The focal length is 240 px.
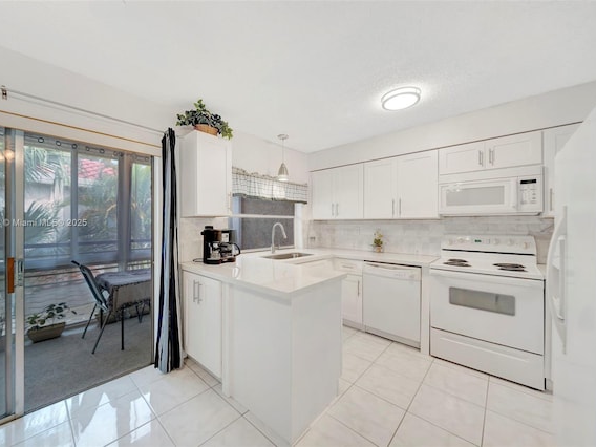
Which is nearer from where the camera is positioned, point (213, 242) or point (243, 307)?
point (243, 307)

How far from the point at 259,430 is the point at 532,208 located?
2.90 metres

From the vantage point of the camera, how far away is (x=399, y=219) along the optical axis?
333cm

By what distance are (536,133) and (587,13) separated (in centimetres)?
111

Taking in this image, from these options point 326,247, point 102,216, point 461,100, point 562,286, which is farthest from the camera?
point 326,247

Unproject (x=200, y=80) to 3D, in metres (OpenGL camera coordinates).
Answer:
(-0.79, 1.16, -1.88)

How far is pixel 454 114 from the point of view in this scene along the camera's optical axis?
261 centimetres

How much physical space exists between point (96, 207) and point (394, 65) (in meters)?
3.35

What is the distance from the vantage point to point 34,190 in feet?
6.40

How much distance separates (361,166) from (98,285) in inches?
138

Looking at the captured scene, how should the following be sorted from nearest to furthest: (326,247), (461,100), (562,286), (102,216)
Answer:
(562,286), (461,100), (102,216), (326,247)

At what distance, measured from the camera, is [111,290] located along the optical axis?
8.47ft

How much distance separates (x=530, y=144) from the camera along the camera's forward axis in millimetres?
2290

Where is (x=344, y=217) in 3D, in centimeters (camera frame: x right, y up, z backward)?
(67, 8, -352)

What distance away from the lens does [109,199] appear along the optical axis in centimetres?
283

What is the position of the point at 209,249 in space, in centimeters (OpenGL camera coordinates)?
(-89, -26, -232)

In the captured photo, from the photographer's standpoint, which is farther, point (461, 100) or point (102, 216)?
point (102, 216)

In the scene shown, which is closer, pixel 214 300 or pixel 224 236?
pixel 214 300

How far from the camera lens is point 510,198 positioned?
234cm

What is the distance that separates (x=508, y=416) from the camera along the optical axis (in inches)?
67.3

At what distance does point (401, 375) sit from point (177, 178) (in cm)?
280

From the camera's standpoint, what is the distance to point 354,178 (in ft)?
11.3

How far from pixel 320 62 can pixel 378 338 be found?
286 cm
